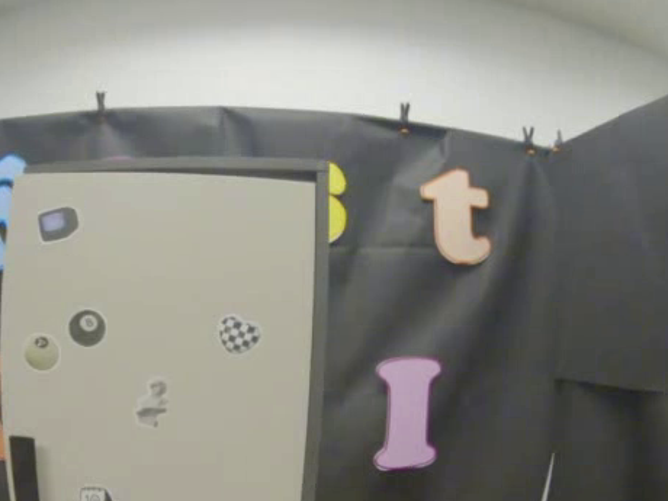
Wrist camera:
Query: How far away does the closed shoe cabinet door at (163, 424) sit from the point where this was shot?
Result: 473mm
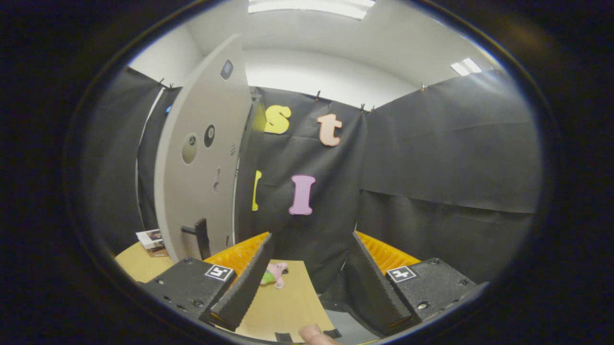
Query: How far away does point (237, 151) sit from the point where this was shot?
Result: 473mm
